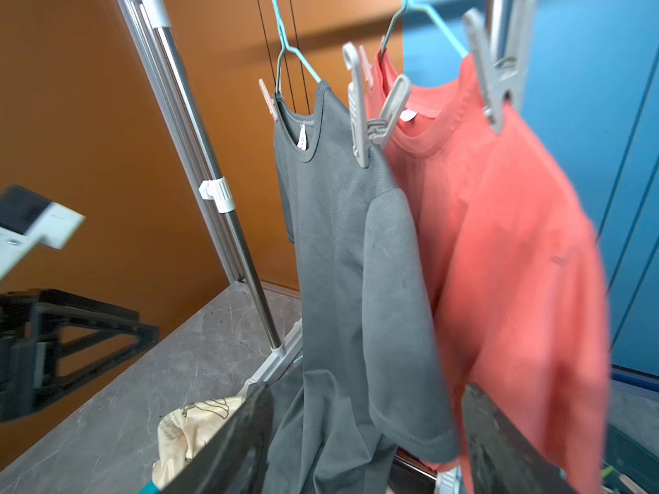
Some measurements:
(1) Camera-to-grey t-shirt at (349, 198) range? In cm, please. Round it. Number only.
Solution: 22
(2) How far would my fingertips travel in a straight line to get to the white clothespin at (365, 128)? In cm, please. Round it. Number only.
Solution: 15
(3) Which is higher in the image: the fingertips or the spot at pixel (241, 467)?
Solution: the fingertips
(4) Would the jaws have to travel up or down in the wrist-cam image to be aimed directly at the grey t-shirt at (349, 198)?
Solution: up
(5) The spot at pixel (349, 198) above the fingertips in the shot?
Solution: yes
